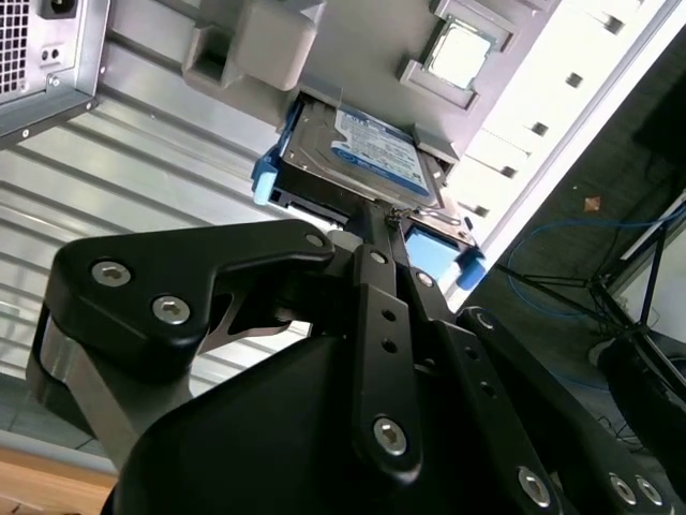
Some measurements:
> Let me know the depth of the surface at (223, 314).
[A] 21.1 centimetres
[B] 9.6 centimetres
[B]
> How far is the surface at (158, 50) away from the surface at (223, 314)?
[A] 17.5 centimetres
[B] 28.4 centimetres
[B]
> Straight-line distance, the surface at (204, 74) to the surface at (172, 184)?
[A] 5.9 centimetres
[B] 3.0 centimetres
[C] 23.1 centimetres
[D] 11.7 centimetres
[D]
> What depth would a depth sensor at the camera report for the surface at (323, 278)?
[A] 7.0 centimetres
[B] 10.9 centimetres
[B]
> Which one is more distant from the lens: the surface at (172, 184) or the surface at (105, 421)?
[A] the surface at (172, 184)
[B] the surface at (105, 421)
[A]
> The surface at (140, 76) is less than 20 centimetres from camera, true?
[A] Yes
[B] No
[B]
